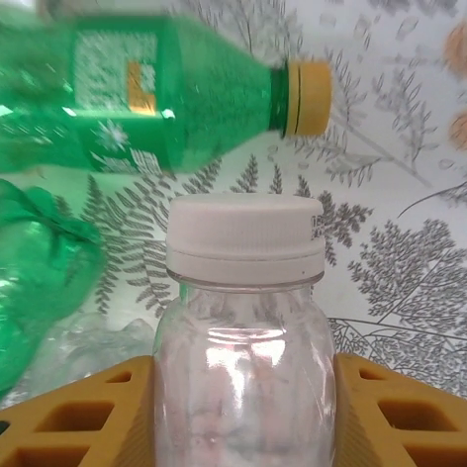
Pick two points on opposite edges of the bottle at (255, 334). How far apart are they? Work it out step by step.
Real size ~ 4.0 cm
Edges: (156, 334), (330, 334)
Size in the image = 330 - 156 = 174 px
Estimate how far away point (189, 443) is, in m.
0.079
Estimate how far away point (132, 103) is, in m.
0.132
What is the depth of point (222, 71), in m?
0.141
